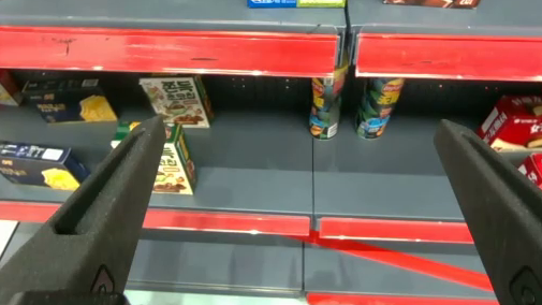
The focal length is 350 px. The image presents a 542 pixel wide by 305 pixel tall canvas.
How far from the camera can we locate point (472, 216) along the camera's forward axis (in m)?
0.104

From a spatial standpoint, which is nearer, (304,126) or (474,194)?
(474,194)

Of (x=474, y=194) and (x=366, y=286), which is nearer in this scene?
(x=474, y=194)

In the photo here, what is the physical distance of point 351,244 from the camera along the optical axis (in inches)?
37.40

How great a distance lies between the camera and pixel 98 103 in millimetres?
743

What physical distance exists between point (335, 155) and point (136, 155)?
615mm

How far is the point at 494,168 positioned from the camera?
102mm

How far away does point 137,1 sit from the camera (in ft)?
1.074

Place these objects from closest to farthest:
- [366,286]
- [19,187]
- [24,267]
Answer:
1. [24,267]
2. [19,187]
3. [366,286]

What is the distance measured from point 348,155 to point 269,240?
0.409 metres

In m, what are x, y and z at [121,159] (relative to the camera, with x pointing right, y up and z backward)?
(-0.045, -0.002, -0.105)

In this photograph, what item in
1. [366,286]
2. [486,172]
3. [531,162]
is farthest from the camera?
[366,286]

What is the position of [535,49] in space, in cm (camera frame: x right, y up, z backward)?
(22.6, 8.8, -29.2)

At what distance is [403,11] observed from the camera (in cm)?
30.5

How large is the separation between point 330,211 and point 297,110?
0.245 meters

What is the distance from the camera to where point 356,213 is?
62.7 centimetres

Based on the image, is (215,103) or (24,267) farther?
(215,103)

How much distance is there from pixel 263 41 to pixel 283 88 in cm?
46.8

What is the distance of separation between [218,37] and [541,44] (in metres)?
0.277

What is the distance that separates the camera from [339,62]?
0.311 m

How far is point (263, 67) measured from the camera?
314 mm

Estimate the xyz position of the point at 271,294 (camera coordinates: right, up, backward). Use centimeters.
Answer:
(-0.1, -37.7, -94.1)

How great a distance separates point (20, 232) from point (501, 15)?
140.4 centimetres
